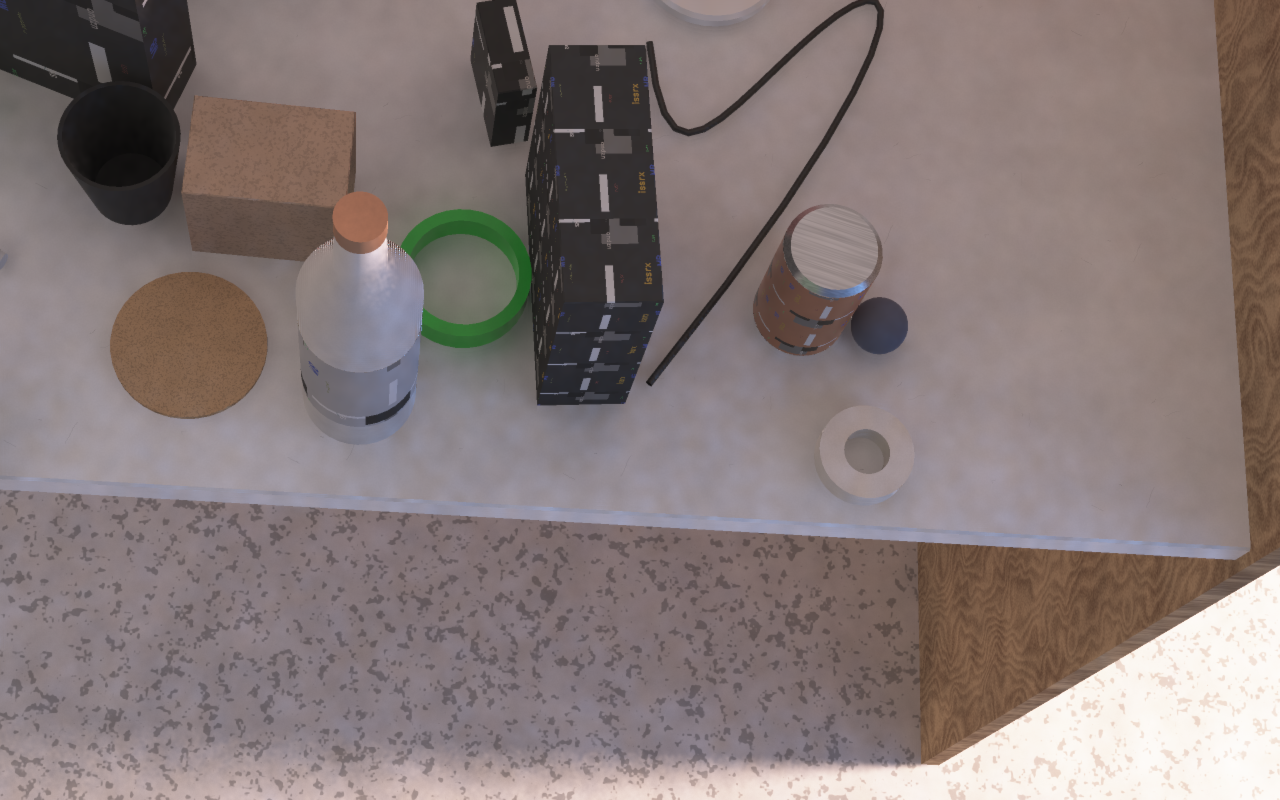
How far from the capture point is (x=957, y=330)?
1518 millimetres

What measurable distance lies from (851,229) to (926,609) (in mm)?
1058

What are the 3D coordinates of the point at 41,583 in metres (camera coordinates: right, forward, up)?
(-0.644, 2.303, -0.197)

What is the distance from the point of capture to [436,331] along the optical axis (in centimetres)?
144.6

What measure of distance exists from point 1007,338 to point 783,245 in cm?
21.9

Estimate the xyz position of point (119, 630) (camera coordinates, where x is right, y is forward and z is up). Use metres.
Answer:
(-0.558, 2.297, -0.247)

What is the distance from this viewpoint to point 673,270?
1.505 meters

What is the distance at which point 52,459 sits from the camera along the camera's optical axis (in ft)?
4.619

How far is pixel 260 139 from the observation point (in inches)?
54.69

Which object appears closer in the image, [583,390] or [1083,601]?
[583,390]

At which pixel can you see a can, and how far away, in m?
(817, 279), 1.383 m

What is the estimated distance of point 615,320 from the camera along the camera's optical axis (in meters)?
1.309

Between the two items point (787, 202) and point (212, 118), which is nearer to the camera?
point (212, 118)

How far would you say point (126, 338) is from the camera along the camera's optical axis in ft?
4.710

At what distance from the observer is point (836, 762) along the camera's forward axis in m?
2.351

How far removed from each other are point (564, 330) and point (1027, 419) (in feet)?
1.221

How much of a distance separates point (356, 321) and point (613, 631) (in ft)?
3.841

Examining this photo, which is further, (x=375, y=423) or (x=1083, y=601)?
(x=1083, y=601)

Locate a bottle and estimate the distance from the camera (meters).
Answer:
(359, 326), 1.245 meters
